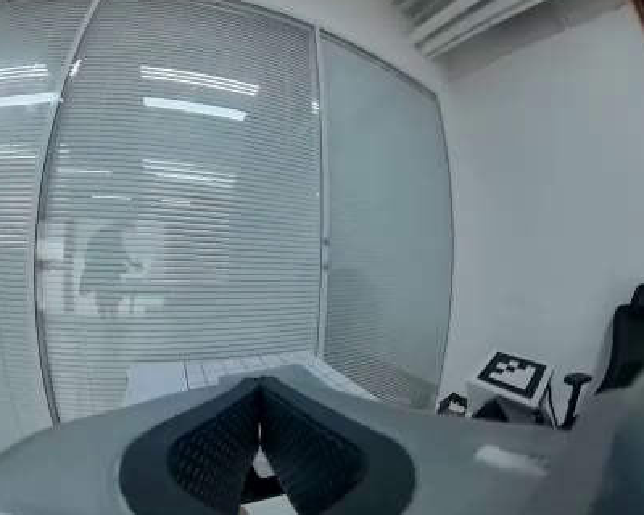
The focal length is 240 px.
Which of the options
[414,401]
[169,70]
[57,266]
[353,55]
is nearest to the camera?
[57,266]

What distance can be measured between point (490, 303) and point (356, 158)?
3.937 feet

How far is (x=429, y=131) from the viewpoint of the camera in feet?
4.79

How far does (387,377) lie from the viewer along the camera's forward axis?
4.063 feet

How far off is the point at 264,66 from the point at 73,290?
1.14 meters

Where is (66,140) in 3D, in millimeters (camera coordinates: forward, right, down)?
(473, -804, -398)

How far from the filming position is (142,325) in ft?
2.07

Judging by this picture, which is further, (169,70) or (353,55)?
(353,55)

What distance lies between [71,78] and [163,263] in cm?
78.6

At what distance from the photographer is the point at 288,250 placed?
921 millimetres

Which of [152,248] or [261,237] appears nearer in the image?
[152,248]

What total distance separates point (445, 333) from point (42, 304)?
79.85 inches

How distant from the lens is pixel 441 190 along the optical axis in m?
1.50

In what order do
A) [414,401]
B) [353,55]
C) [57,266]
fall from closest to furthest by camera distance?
[57,266]
[353,55]
[414,401]

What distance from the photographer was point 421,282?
4.478ft

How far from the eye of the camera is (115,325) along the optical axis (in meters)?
0.58

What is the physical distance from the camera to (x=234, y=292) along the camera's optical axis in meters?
0.80

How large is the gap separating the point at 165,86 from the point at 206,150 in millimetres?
307

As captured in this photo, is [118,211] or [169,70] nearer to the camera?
[118,211]

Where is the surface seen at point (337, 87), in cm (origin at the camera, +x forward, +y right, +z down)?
(106.1, 10.5, -82.2)

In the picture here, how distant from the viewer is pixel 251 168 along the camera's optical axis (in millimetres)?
836

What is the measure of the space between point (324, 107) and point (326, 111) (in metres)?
0.02

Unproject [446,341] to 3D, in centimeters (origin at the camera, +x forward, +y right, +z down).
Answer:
(156.1, 85.0, 55.4)
